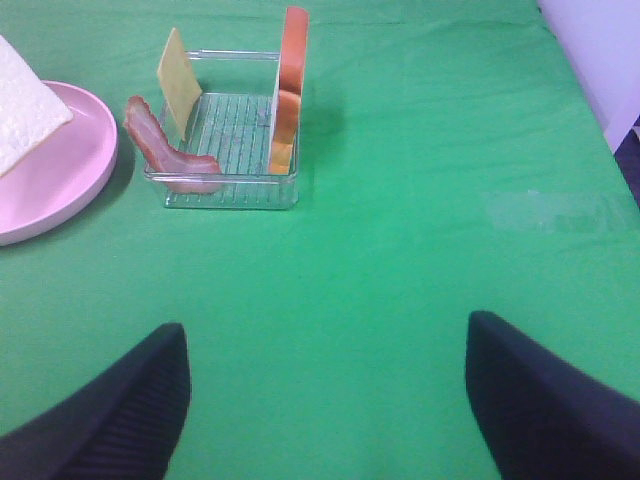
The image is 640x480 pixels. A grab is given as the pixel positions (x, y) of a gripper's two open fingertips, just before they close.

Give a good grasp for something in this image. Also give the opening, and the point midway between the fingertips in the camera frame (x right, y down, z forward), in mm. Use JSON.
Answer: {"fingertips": [[208, 208], [229, 164]], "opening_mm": 57, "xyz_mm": [-95, -35, 471]}

